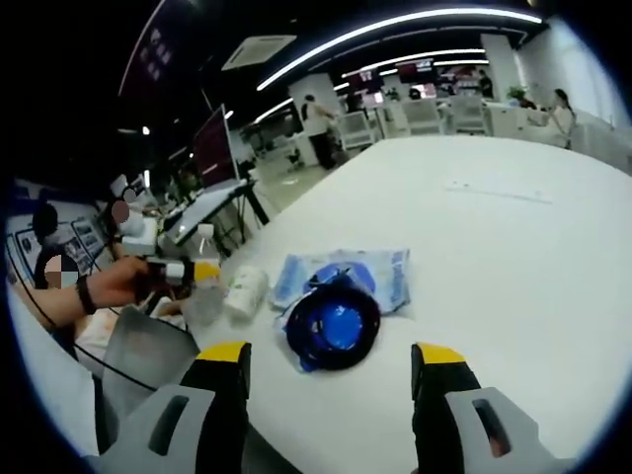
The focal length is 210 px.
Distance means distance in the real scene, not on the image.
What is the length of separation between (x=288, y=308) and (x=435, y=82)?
3.705m

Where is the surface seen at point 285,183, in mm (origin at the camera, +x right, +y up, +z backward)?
(-704, 1135, -3554)

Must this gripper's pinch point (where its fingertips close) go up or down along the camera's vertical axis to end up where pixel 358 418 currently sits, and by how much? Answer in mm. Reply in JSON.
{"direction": "down", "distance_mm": 118}

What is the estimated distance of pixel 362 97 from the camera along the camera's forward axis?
2832 mm

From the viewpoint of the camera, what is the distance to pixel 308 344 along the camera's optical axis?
23.3 centimetres

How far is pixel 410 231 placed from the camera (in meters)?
0.360

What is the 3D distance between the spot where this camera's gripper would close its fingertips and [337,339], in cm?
12.6

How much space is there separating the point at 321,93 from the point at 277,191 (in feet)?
8.161

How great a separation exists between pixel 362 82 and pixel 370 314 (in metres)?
3.741

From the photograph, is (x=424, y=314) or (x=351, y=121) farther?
(x=351, y=121)

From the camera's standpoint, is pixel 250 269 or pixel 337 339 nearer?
pixel 337 339

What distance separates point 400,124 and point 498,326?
4739 millimetres

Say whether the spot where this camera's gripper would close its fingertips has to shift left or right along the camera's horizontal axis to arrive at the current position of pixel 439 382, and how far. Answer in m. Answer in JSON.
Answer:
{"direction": "right", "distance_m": 0.037}

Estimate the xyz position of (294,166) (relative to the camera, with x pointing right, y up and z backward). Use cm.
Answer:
(-62.9, 165.1, -403.3)

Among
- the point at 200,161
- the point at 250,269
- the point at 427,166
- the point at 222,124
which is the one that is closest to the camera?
the point at 250,269

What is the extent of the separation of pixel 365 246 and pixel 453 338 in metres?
0.224

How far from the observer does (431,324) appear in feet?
0.703

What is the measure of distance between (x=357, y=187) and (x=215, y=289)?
1.571 feet

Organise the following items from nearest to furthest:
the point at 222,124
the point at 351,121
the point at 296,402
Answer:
the point at 296,402 → the point at 222,124 → the point at 351,121

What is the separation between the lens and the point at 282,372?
0.754 feet

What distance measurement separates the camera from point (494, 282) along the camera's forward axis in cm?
21.1

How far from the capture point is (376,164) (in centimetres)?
72.3

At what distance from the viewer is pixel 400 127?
12.379 ft

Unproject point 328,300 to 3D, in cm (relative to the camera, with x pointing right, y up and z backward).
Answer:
(0.4, -7.0, -26.8)

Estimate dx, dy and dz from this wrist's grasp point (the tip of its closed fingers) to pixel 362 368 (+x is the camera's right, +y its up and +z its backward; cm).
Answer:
(3.0, -8.1, -7.7)

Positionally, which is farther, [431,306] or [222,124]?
[222,124]

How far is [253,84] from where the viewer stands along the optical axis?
3459mm
